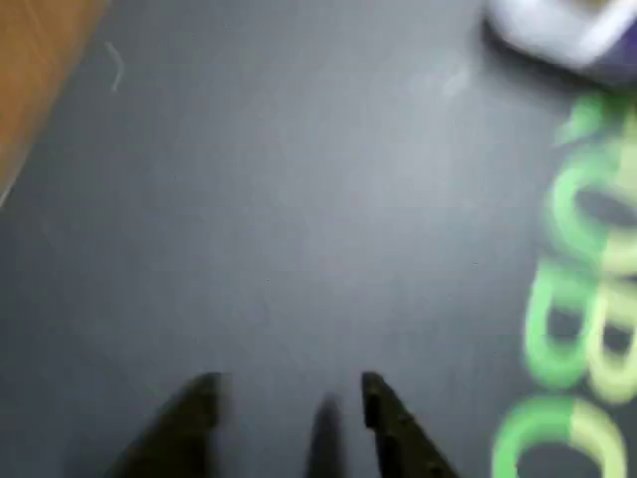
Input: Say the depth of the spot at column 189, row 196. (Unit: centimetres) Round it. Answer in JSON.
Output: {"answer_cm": 12}
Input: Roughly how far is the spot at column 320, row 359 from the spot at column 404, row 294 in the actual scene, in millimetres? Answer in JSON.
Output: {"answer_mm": 37}
